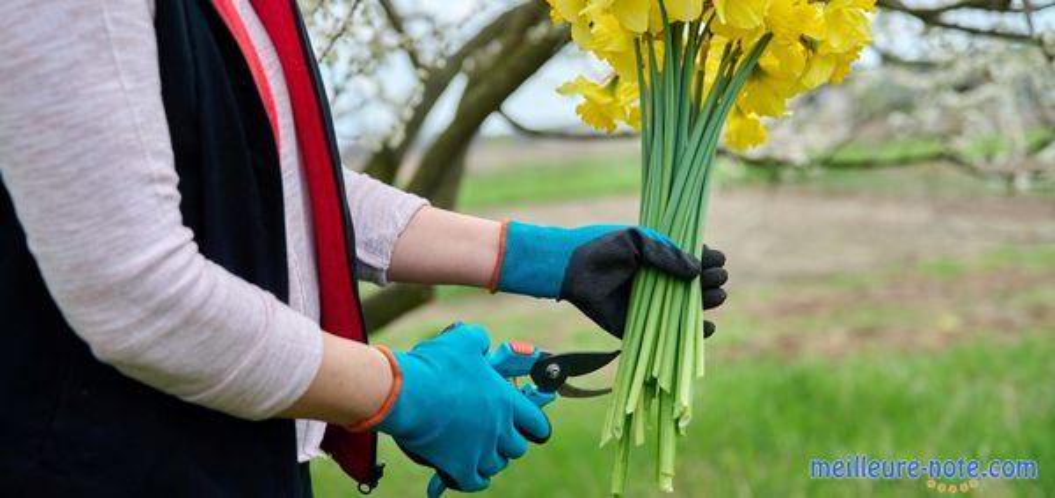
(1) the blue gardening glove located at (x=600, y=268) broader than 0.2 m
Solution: no
